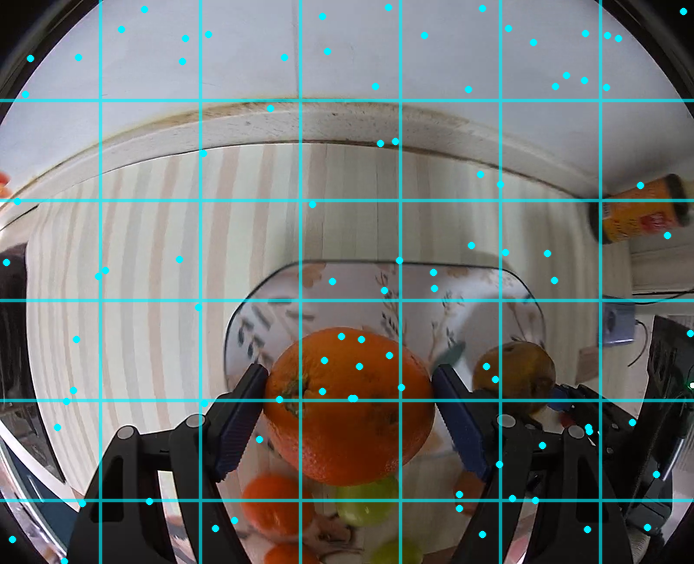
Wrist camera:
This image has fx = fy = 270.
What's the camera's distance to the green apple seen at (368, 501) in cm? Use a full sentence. The green apple seen at (368, 501) has a depth from the camera of 16.5 centimeters.
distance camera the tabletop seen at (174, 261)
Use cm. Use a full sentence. The estimated depth of the tabletop seen at (174, 261) from the camera is 19.4 centimeters.
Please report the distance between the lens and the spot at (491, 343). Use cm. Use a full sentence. The distance between the camera and the spot at (491, 343) comes out to 21.5 centimeters.
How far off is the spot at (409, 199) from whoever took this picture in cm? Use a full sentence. The camera sees the spot at (409, 199) at a depth of 21.8 centimeters.
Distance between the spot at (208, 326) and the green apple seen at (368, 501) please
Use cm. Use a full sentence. The spot at (208, 326) and the green apple seen at (368, 501) are 19.4 centimeters apart.
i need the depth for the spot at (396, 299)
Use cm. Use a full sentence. The spot at (396, 299) is at a depth of 20.4 centimeters.
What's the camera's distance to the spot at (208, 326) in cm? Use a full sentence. The picture puts the spot at (208, 326) at a depth of 19.7 centimeters.
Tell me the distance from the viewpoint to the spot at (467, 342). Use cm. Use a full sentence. The spot at (467, 342) is at a depth of 21.3 centimeters.
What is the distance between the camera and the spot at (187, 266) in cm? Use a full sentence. The estimated depth of the spot at (187, 266) from the camera is 19.6 centimeters.
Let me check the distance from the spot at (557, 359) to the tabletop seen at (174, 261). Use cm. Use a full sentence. A straight line from the spot at (557, 359) to the tabletop seen at (174, 261) would be 41.1 centimeters long.
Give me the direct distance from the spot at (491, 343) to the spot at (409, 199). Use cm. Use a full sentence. The direct distance between the spot at (491, 343) and the spot at (409, 199) works out to 14.9 centimeters.
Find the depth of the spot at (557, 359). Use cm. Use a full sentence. In this image, the depth of the spot at (557, 359) is roughly 23.5 centimeters.
